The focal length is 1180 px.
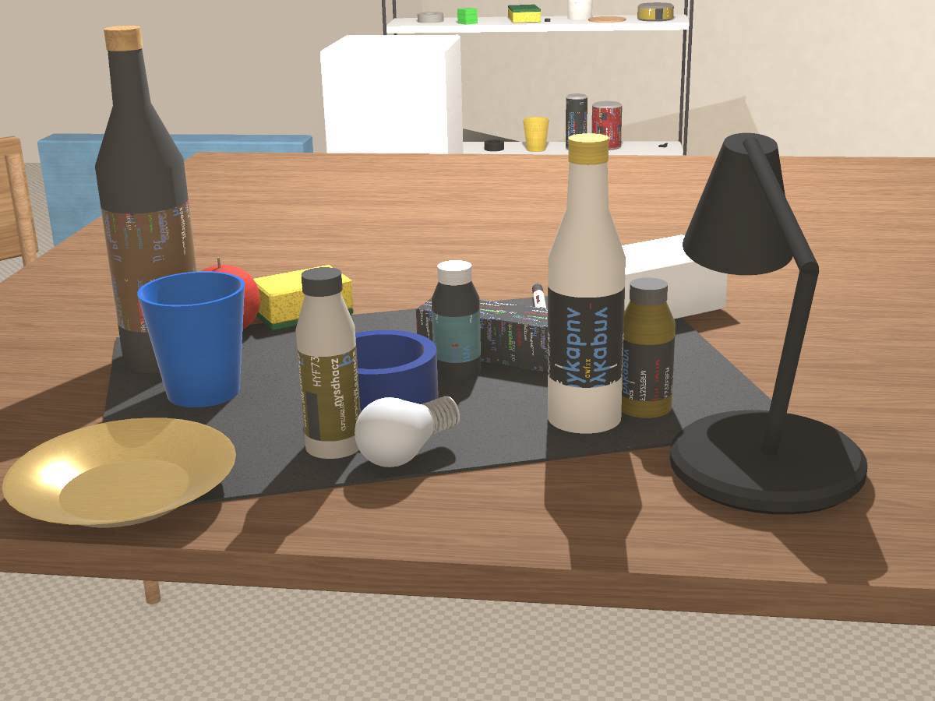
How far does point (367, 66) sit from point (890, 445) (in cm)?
149.9

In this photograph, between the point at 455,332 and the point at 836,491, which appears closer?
the point at 836,491

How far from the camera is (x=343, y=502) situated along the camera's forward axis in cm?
85.6

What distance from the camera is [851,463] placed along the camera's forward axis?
2.790 ft

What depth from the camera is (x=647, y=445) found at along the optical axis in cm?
92.3

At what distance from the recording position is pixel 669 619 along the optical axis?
221.1 cm

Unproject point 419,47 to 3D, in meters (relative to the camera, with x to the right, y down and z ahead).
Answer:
(-0.089, -0.563, 2.199)

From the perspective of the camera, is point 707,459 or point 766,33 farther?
point 766,33

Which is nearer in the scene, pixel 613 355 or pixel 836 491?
pixel 836 491

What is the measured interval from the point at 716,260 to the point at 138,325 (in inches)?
20.11

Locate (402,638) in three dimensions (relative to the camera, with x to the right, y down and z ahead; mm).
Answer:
(-120, 529, 2177)

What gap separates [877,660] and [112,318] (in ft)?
4.939

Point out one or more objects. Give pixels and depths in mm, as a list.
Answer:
- marker (538, 296): 1211 mm

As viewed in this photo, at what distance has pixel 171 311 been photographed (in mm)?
961

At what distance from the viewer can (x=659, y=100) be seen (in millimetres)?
5230

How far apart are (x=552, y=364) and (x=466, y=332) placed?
0.122m

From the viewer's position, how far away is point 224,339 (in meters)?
0.988

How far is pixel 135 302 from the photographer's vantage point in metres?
1.053
